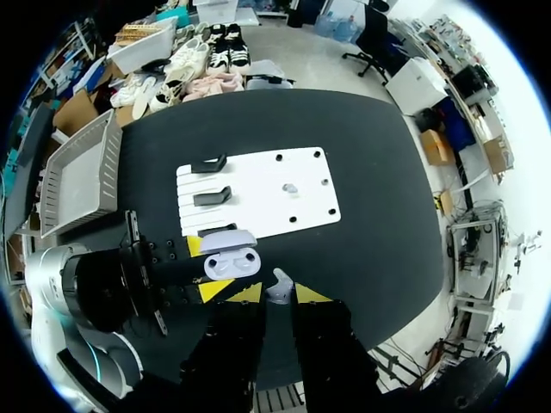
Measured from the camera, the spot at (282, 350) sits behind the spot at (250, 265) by 0.149 m.
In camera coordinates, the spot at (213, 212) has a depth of 0.306 m.
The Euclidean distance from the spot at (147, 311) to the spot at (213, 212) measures 0.207 m.
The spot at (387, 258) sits 0.366 m from the camera.
